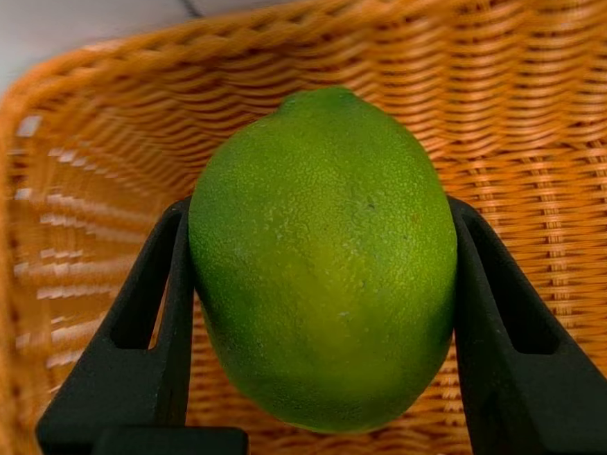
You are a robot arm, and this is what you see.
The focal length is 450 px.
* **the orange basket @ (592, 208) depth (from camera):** 19.2 cm.
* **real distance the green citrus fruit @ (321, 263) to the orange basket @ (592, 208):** 15.8 cm.
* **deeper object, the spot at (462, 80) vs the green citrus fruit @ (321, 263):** The spot at (462, 80).
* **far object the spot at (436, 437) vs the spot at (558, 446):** The spot at (436, 437).
